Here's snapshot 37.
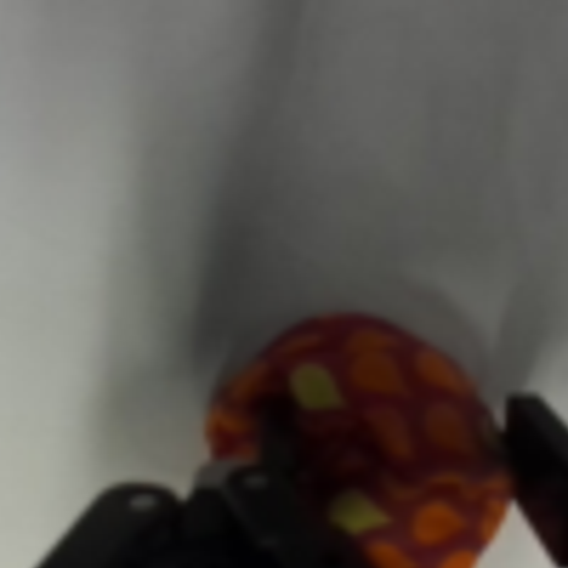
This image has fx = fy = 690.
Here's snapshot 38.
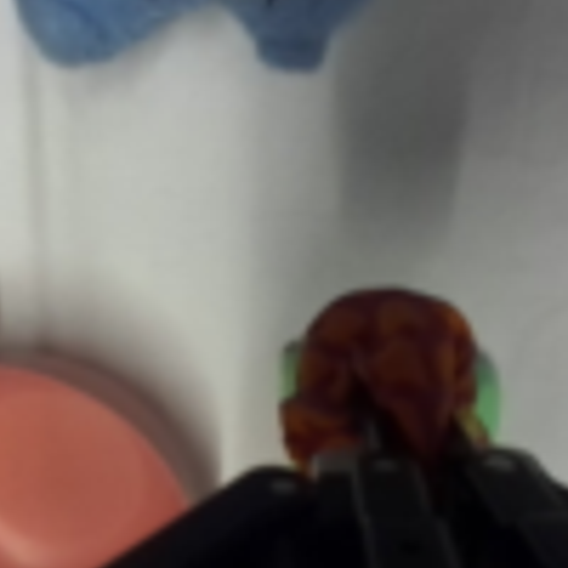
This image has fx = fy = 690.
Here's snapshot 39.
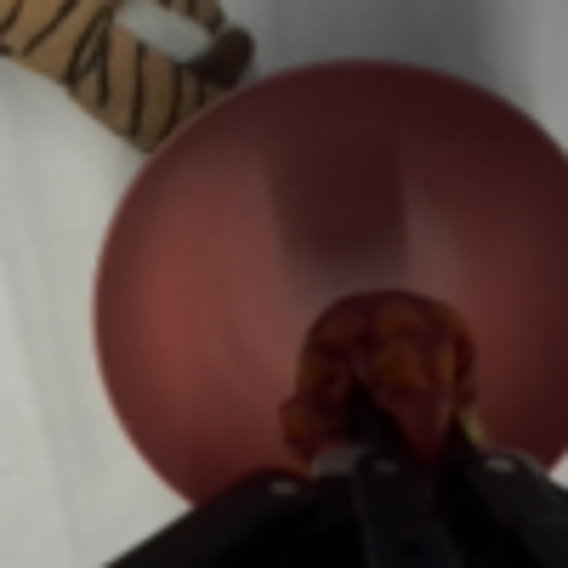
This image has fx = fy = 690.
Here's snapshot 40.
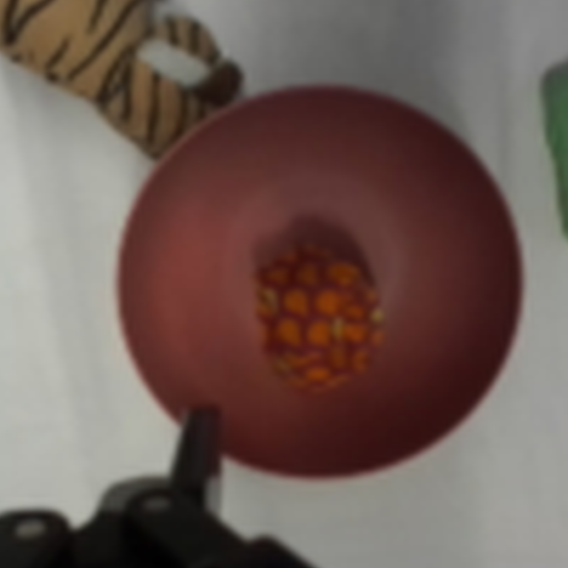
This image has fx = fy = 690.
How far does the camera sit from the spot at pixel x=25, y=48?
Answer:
27.2 centimeters
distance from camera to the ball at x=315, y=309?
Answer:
31.0 centimeters
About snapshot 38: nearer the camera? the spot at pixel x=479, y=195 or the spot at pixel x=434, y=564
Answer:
The spot at pixel x=434, y=564
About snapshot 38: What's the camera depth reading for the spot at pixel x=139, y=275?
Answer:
32.0 centimeters
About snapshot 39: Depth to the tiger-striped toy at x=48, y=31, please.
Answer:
20.8 centimeters
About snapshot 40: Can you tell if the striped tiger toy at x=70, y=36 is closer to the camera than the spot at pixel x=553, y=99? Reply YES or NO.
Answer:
YES
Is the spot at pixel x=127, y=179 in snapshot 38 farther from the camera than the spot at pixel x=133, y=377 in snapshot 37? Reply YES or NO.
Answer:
YES
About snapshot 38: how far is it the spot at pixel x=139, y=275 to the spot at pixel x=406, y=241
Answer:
12.3 centimeters
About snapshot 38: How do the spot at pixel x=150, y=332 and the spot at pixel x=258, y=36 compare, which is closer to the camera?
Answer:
The spot at pixel x=258, y=36
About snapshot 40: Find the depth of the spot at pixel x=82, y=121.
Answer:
33.9 centimeters
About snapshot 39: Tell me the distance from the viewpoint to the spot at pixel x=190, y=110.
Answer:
22.7 centimeters
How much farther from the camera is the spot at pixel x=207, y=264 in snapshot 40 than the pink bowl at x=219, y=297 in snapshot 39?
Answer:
6.2 centimeters
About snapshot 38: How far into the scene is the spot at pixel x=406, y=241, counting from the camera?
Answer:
30.6 centimeters
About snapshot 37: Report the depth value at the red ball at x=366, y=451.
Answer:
12.5 centimeters
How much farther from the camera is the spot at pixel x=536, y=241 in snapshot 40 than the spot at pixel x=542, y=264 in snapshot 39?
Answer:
9.2 centimeters
